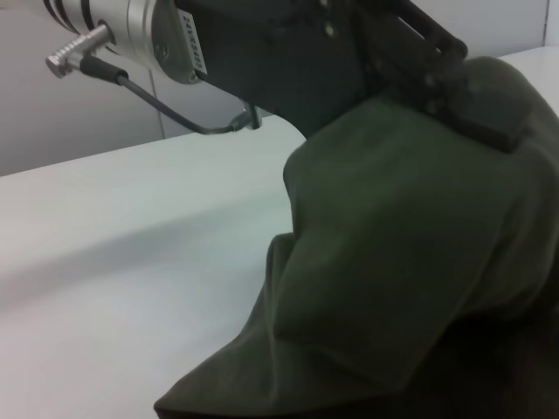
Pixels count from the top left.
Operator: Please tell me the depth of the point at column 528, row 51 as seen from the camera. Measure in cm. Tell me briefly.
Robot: Somewhere near 110.6 cm.
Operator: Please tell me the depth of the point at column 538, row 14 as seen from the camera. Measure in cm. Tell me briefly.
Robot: Somewhere near 109.2 cm.
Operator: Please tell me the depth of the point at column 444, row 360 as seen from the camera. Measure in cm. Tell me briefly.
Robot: Somewhere near 32.4 cm.
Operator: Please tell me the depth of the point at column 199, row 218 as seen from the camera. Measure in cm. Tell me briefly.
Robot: Somewhere near 53.7 cm.
